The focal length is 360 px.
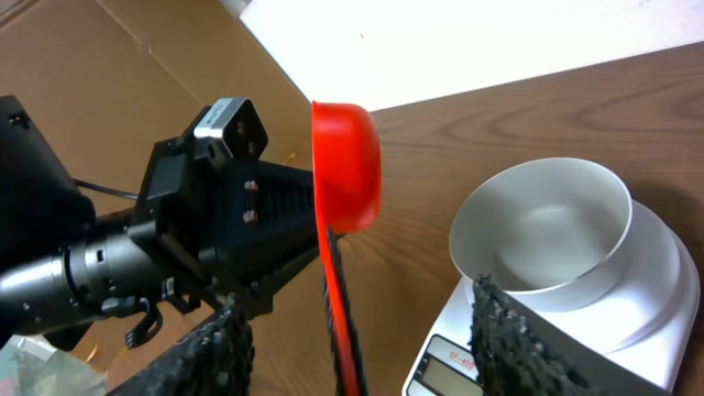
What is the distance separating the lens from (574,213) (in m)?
0.27

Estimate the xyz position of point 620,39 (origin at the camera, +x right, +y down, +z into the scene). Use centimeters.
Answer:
(32.1, -18.5, 41.6)

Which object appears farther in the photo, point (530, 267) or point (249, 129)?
point (530, 267)

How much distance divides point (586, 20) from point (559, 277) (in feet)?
1.14

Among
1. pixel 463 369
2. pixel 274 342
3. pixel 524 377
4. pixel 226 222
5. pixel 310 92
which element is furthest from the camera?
pixel 310 92

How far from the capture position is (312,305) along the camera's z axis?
0.47m

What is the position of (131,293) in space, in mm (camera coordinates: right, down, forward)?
(-109, 49, 179)

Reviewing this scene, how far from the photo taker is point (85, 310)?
18.2 cm

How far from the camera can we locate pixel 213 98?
0.89 m

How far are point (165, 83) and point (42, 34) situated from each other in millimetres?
228

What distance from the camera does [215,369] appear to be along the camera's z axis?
0.08 m

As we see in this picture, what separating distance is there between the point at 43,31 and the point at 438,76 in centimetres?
78.3

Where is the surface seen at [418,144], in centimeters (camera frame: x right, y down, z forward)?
(11.8, -8.6, 60.3)

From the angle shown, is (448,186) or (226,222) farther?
(448,186)

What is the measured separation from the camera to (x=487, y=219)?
0.985 feet

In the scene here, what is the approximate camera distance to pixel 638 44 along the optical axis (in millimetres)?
410

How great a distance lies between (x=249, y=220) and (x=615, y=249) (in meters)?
0.20

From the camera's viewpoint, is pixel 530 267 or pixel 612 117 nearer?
pixel 530 267

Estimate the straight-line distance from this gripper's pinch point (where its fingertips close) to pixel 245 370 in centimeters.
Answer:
3.1

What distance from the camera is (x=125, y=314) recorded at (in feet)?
0.60

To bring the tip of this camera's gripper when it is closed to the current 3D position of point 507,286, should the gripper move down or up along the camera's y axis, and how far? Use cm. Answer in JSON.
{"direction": "down", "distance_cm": 3.3}

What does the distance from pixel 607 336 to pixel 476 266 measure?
0.09m

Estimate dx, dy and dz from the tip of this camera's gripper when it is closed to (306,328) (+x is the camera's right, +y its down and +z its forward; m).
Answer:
(-0.053, 0.133, 0.355)

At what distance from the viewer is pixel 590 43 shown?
441mm

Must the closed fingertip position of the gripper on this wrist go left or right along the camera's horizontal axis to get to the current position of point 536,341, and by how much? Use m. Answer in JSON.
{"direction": "right", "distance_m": 0.037}

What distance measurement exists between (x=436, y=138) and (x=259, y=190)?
1.444ft

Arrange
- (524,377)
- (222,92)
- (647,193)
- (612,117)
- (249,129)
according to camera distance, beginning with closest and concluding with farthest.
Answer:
(524,377) < (249,129) < (647,193) < (612,117) < (222,92)
